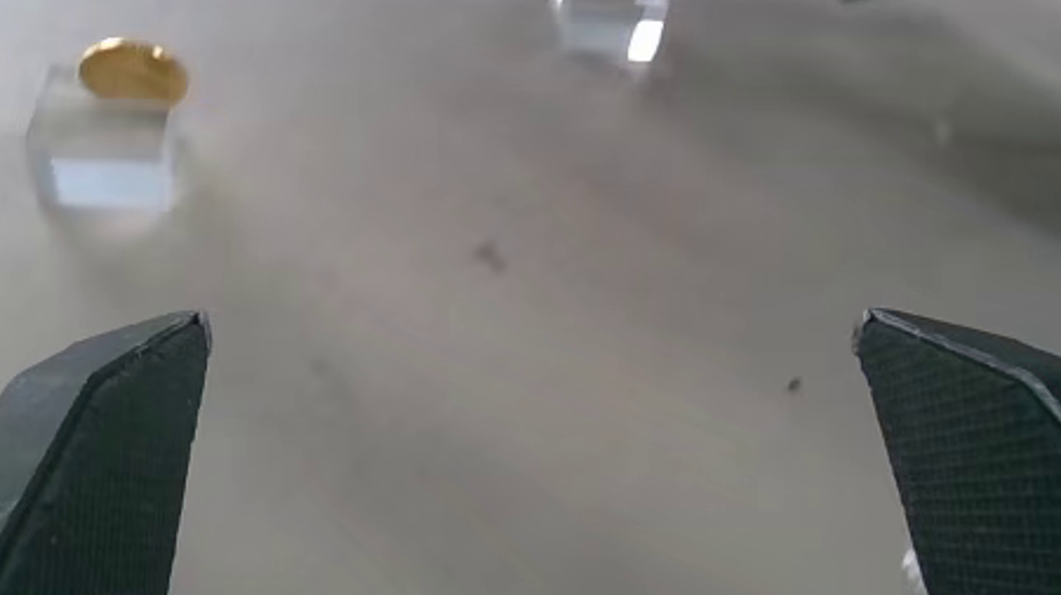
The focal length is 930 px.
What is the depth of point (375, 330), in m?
0.194
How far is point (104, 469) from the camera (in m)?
0.073
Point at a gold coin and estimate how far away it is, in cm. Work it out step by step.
Location: (116, 69)
Opposite edges: (81, 64), (186, 75)
Span in the image = √((186 − 81)² + (75 − 64)²) = 106 px
Actual span ≈ 2.5 cm
Depth = focal length × actual span / span in the image = 930 × 2.5 / 106 = 21.9 cm
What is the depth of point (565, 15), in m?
0.284
